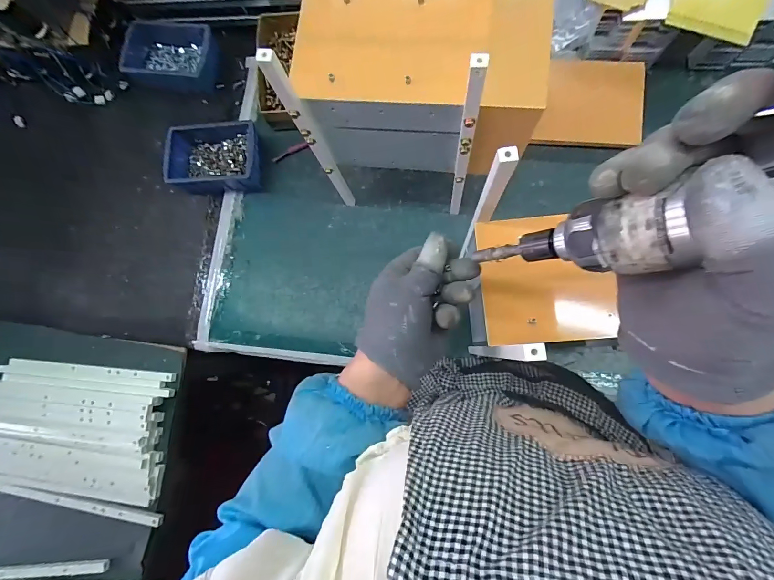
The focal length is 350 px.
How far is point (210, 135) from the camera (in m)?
0.544
